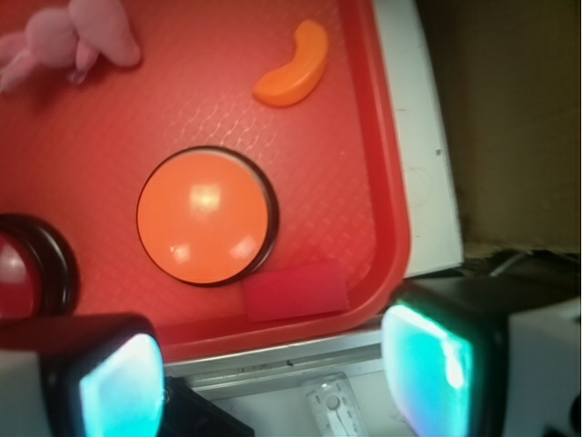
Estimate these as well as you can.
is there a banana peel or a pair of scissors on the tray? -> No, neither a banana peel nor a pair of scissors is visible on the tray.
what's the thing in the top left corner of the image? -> It's a soft-looking pink toy, partly cut off by the edge of the photo.
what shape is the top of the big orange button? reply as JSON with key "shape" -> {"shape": "circle"}
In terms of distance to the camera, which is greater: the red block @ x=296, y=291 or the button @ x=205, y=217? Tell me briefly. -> That's the red block.
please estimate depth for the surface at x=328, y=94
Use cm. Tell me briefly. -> Depth: 20.6 centimetres.
